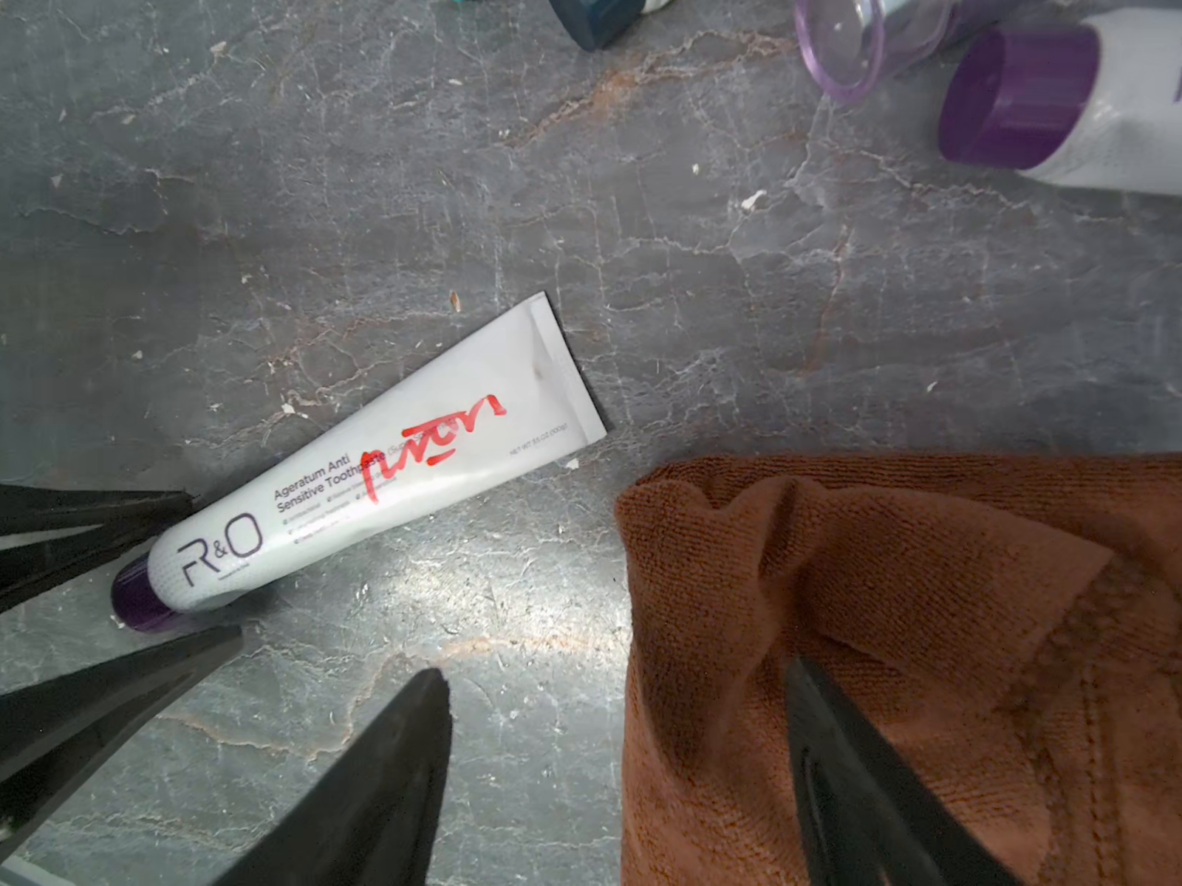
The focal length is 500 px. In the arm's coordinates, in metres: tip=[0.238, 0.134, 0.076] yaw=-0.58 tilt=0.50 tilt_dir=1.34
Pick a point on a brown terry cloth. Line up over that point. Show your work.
Brown terry cloth: pixel (1005, 595)
Spot straight below the gripper: (633, 665)
Error right in the image ≈ 0.076 m
Error up in the image ≈ 0.020 m
Image right, in the arm's axes = (cos(yaw), sin(yaw)) = (cos(-0.58), sin(-0.58)) = (0.836, -0.548)
Image up, in the arm's axes = (-sin(yaw), cos(yaw)) = (0.548, 0.836)
Move = error right × image right + error up × image up = 0.076 × (0.836, -0.548) + 0.020 × (0.548, 0.836) = (0.074, -0.025) m
New position = tip + move = (0.238, 0.134) + (0.074, -0.025) = (0.312, 0.109) m
Length of the move = √(0.074² + (-0.025)²) = 0.078 m
Lined up to begin with (within 0.02 m)? 0.078 ≥ 0.02, so no
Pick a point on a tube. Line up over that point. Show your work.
Tube: pixel (493, 410)
Spot straight below the gripper: (633, 665)
Error right in the image ≈ -0.056 m
Error up in the image ≈ 0.058 m
Image right, in the arm's axes = (cos(yaw), sin(yaw)) = (cos(-0.58), sin(-0.58)) = (0.836, -0.548)
Image up, in the arm's axes = (-sin(yaw), cos(yaw)) = (0.548, 0.836)
Move = error right × image right + error up × image up = -0.056 × (0.836, -0.548) + 0.058 × (0.548, 0.836) = (-0.015, 0.079) m
New position = tip + move = (0.238, 0.134) + (-0.015, 0.079) = (0.223, 0.213) m
Length of the move = √((-0.015)² + 0.079²) = 0.080 m
Lined up to begin with (within 0.02 m)? 0.080 ≥ 0.02, so no
